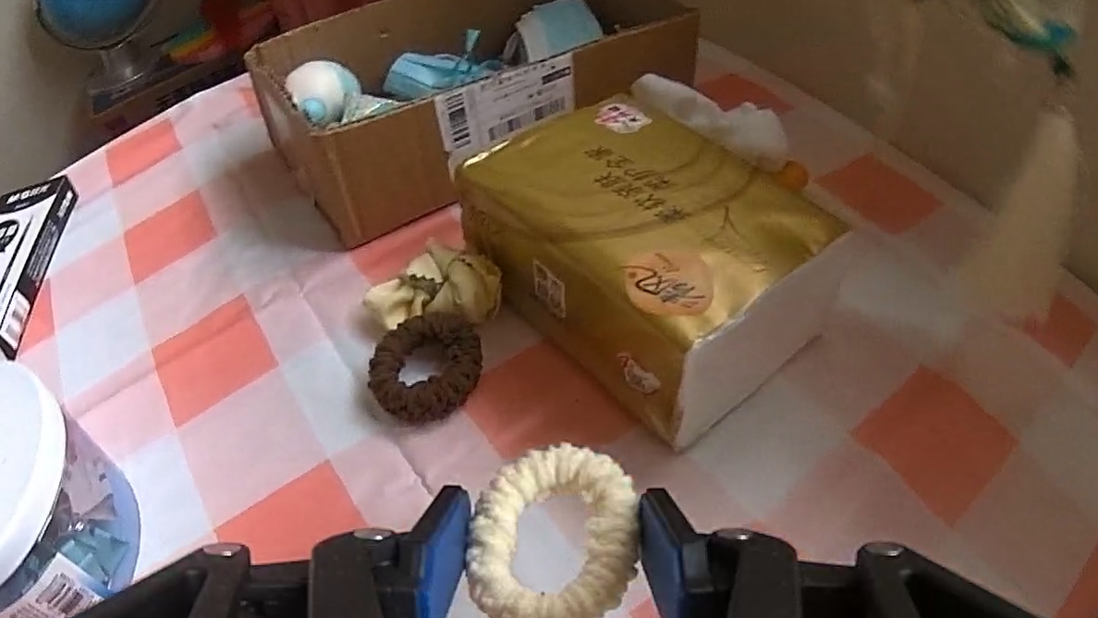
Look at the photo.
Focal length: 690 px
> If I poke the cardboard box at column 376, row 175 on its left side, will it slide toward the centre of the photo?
Yes
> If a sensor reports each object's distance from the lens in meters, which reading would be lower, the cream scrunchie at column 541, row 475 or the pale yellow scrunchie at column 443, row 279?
The cream scrunchie
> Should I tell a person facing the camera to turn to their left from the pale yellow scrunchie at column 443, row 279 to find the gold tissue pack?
Yes
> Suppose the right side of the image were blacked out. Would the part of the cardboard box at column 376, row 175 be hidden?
No
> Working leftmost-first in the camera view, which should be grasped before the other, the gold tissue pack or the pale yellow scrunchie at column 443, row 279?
The pale yellow scrunchie
